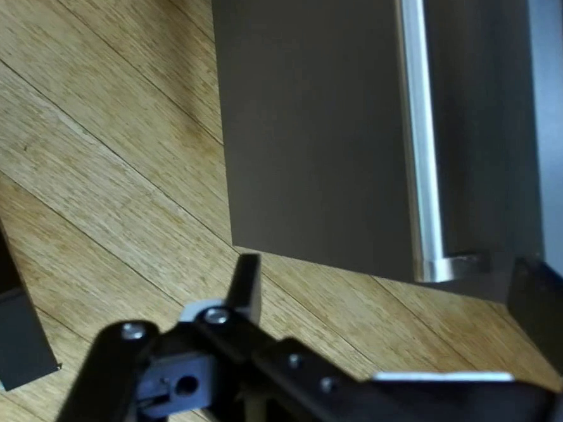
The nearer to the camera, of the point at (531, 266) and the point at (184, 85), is the point at (531, 266).
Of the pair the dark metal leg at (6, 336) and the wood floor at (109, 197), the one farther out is the wood floor.
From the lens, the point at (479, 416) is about 8.3cm away.
